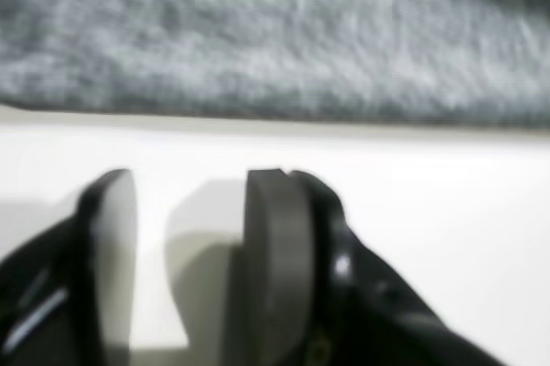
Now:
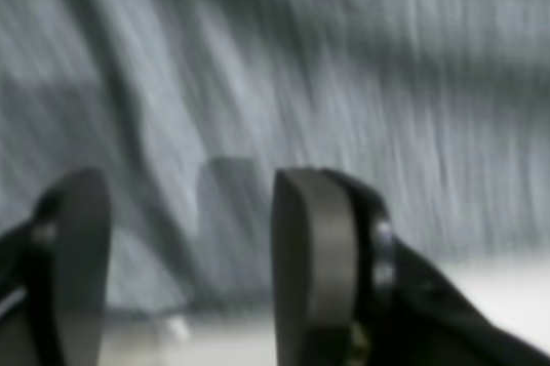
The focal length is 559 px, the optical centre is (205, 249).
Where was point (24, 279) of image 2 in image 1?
on the gripper
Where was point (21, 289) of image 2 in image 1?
on the gripper
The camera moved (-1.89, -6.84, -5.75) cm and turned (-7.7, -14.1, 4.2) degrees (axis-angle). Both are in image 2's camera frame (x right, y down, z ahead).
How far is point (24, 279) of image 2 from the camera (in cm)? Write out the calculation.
Match in image 1: it moves with the camera, so can't triangulate
Estimated depth ≈ 8.8 cm
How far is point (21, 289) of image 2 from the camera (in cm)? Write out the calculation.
Match in image 1: it moves with the camera, so can't triangulate
Estimated depth ≈ 8.7 cm
